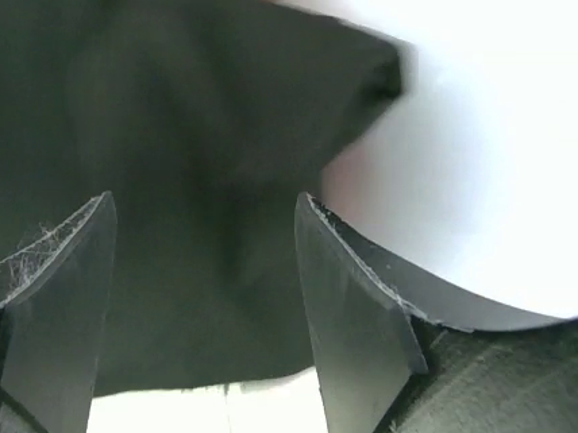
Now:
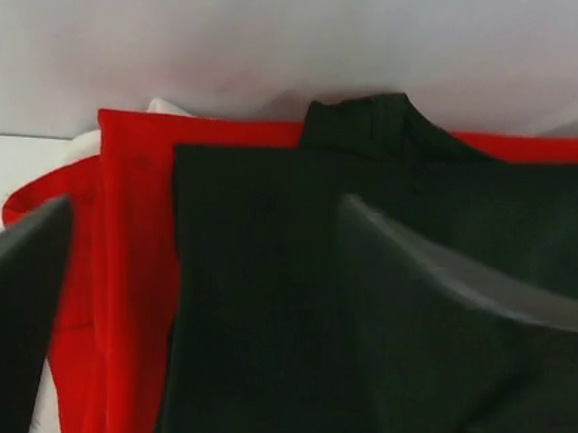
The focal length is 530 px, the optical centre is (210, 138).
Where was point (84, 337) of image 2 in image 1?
out of view
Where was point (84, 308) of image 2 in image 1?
out of view
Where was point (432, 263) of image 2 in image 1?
on the gripper
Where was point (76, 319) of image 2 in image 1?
out of view
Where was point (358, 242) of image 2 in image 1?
on the gripper
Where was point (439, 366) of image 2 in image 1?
on the gripper
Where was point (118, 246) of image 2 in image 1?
out of view
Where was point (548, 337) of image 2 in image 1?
on the gripper
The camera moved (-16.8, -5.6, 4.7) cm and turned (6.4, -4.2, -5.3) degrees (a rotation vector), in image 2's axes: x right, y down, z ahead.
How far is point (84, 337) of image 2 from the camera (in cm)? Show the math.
In image 1: out of view, so can't triangulate
Estimated depth ≈ 20.5 cm
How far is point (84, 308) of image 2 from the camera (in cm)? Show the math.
In image 1: out of view, so can't triangulate
Estimated depth ≈ 20.5 cm
